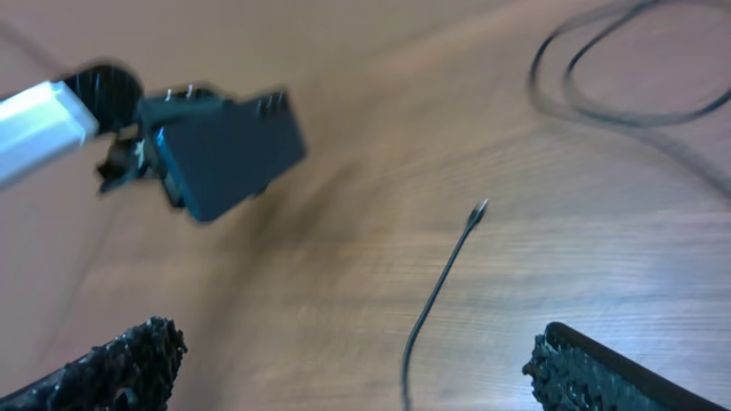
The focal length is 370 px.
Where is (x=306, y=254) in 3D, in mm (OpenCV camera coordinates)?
(-77, 70, 518)

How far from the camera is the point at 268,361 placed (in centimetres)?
46.2

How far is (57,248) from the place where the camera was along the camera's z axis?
844mm

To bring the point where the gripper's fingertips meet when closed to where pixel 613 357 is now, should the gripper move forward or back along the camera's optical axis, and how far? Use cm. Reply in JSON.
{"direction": "back", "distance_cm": 2.3}

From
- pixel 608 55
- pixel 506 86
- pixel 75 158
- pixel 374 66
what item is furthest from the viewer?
pixel 75 158

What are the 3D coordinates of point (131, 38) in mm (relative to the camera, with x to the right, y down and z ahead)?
(-458, -330, 730)

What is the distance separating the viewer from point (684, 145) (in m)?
0.33

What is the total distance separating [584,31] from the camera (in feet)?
1.48

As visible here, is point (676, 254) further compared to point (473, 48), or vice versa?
point (473, 48)

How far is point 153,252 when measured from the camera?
748mm

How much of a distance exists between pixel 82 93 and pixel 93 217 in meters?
0.71

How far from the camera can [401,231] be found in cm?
45.1

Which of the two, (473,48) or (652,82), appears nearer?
(652,82)

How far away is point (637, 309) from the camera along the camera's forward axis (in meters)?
0.29

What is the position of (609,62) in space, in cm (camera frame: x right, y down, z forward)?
(27.8, -15.9, 41.2)

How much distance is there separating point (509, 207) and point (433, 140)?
14.8cm

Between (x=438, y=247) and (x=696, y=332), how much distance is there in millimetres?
221

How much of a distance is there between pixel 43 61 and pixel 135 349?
104.2cm

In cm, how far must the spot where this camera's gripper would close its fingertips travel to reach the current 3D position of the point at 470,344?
28.9

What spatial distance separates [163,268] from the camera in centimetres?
69.7

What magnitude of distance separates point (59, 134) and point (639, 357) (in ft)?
1.70

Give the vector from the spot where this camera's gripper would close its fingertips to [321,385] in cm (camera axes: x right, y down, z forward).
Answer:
(-4.4, 16.6, 31.3)

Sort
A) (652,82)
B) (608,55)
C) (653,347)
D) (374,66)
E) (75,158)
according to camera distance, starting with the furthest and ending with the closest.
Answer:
(75,158)
(374,66)
(608,55)
(652,82)
(653,347)

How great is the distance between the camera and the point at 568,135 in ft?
1.30

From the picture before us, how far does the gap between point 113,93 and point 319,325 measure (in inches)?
13.06

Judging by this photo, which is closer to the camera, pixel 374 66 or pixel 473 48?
pixel 473 48

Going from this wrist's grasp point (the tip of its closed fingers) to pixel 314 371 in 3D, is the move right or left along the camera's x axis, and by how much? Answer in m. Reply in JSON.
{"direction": "left", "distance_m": 0.054}
